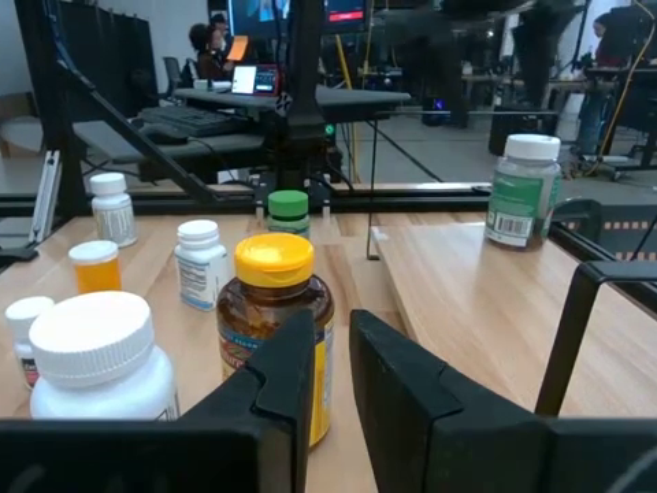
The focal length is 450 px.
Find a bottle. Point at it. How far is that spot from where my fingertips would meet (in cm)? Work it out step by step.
Where the fingertips would meet: pixel (336, 324), depth ≈ 10.9 cm
Bottle: pixel (107, 377), depth ≈ 18.7 cm
Forward = object depth - fingertip depth = 18.7 - 10.9 = 7.8 cm
Right of the fingertips ≈ -8.9 cm
Down from the fingertips ≈ 3.6 cm
Total distance = √(forward² + right² + down²) = √(7.8² + (-8.9)² + 3.6²) = 12.4 cm
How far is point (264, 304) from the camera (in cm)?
24.9
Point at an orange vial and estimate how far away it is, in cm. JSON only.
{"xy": [95, 254], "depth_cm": 42.7}
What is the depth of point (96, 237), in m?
0.662
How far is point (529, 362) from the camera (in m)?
0.307
